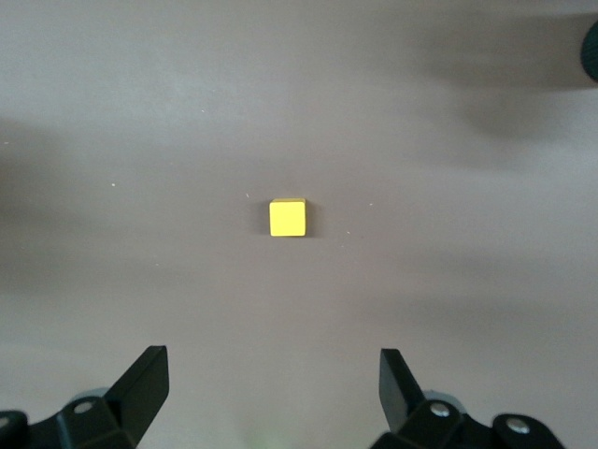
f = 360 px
How far does the yellow block @ column 288, row 217 lie from the point of view of this shot (m)?
=> 0.517
Give the 3D distance separating the spot at pixel column 247, row 72 and the yellow block @ column 288, row 217. Report lengths in m.
=> 0.225
How far would I have to move to get from the spot at pixel column 100, row 123 to the spot at pixel column 147, row 258 in a straight line (m)?
=> 0.228
In three-dimensional space, how far apart are the spot at pixel column 87, row 195 and the spot at pixel column 116, row 355 (m)?
=> 0.289
What distance is the spot at pixel column 116, row 355 from the camera at (m)?
=> 0.642
Looking at this photo, what's the depth of the spot at pixel column 204, row 253 (m)?
=> 0.592
